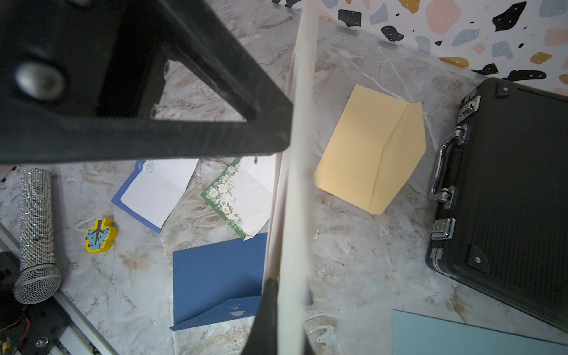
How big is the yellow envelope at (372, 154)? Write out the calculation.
True size ≈ 21.7 cm
Edge pixels: (350, 203), (398, 99)
Size in pixels = √((398 - 350)² + (203 - 99)²) = 115 px
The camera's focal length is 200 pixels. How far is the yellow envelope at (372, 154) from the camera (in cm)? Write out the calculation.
Depth = focal length · true size / size in pixels = 200 · 21.7 / 115 = 37.7 cm
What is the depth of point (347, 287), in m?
0.302
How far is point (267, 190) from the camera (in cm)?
36.1
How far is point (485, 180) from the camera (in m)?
0.269
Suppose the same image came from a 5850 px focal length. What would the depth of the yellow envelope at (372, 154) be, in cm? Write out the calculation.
Depth = focal length · true size / size in pixels = 5850 · 21.7 / 115 = 1103.9 cm
